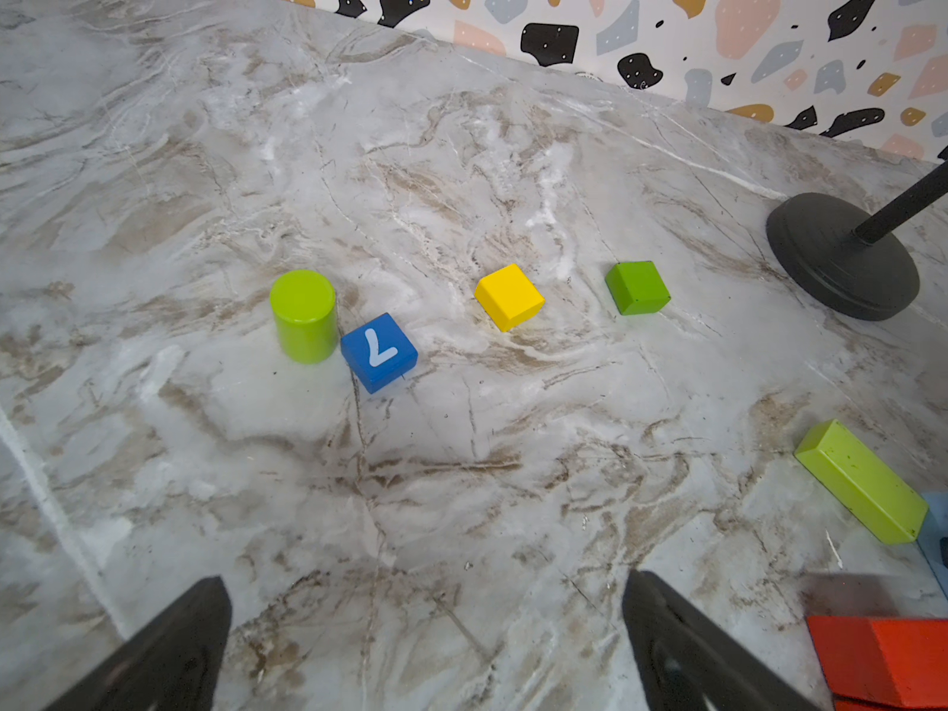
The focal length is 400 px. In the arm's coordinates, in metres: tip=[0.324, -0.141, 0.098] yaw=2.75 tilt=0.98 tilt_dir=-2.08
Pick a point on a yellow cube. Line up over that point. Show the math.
Yellow cube: pixel (509, 297)
Going straight down, the gripper lands at: (390, 609)
Offset right in the picture ≈ 0.063 m
Offset up in the picture ≈ 0.151 m
Picture right, in the arm's axes = (cos(yaw), sin(yaw)) = (cos(2.75), sin(2.75)) = (-0.924, 0.382)
Picture up, in the arm's axes = (-sin(yaw), cos(yaw)) = (-0.382, -0.924)
Move = offset right · picture right + offset up · picture up = 0.063 · (-0.924, 0.382) + 0.151 · (-0.382, -0.924) = (-0.116, -0.115) m
Target = tip + move = (0.324, -0.141) + (-0.116, -0.115) = (0.208, -0.256) m
Distance to move = √((-0.116)² + (-0.115)²) = 0.163 m
Lined up already (within 0.02 m)? 0.163 ≥ 0.02, so no
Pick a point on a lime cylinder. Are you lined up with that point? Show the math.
Lime cylinder: pixel (304, 315)
Going straight down, the gripper lands at: (390, 609)
Offset right in the picture ≈ -0.047 m
Offset up in the picture ≈ 0.111 m
Picture right, in the arm's axes = (cos(yaw), sin(yaw)) = (cos(2.75), sin(2.75)) = (-0.924, 0.382)
Picture up, in the arm's axes = (-sin(yaw), cos(yaw)) = (-0.382, -0.924)
Move = offset right · picture right + offset up · picture up = -0.047 · (-0.924, 0.382) + 0.111 · (-0.382, -0.924) = (0.001, -0.121) m
Target = tip + move = (0.324, -0.141) + (0.001, -0.121) = (0.325, -0.262) m
Distance to move = √(0.001² + (-0.121)²) = 0.121 m
Lined up (within 0.02 m)? 0.121 ≥ 0.02, so no
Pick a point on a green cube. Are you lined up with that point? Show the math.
Green cube: pixel (636, 288)
Going straight down, the gripper lands at: (390, 609)
Offset right in the picture ≈ 0.151 m
Offset up in the picture ≈ 0.167 m
Picture right, in the arm's axes = (cos(yaw), sin(yaw)) = (cos(2.75), sin(2.75)) = (-0.924, 0.382)
Picture up, in the arm's axes = (-sin(yaw), cos(yaw)) = (-0.382, -0.924)
Move = offset right · picture right + offset up · picture up = 0.151 · (-0.924, 0.382) + 0.167 · (-0.382, -0.924) = (-0.203, -0.097) m
Target = tip + move = (0.324, -0.141) + (-0.203, -0.097) = (0.121, -0.238) m
Distance to move = √((-0.203)² + (-0.097)²) = 0.225 m
Lined up (within 0.02 m)? 0.225 ≥ 0.02, so no
